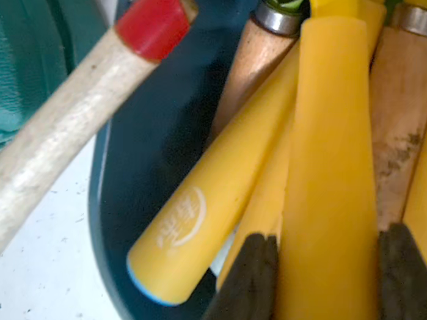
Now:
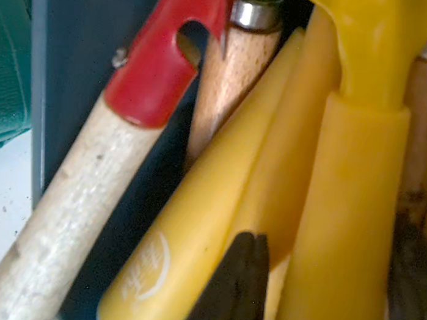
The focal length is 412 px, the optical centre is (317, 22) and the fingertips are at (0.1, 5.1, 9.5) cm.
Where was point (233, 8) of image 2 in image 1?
[267, 15]
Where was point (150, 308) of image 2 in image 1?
[184, 252]
